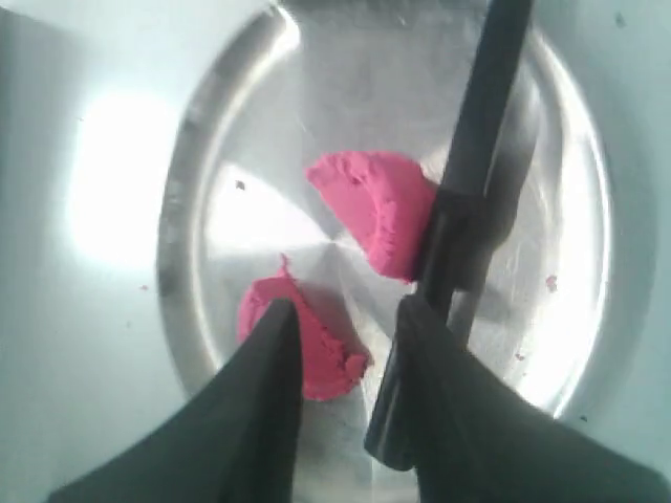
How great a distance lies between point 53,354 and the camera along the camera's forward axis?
41.6 centimetres

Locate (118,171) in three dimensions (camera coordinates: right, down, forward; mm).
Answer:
(-164, -42, 397)

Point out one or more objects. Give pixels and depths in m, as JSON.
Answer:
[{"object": "black knife", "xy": [478, 116], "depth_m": 0.213}]

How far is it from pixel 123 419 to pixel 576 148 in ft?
1.056

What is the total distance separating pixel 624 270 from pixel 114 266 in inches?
12.96

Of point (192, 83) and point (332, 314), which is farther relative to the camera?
point (192, 83)

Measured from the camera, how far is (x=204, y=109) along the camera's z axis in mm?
315

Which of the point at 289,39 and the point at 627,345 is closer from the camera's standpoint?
the point at 627,345

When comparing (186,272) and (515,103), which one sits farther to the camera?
(186,272)

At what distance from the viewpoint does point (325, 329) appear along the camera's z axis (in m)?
0.252

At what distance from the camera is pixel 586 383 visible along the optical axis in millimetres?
188

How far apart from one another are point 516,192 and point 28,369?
419 millimetres

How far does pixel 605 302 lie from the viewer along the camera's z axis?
0.618ft

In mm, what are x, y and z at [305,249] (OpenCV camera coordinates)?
(-15, 12, 274)

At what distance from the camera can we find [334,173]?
0.798 ft

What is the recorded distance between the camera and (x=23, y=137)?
0.510 meters

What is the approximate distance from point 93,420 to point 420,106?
0.315 m

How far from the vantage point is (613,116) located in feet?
0.638
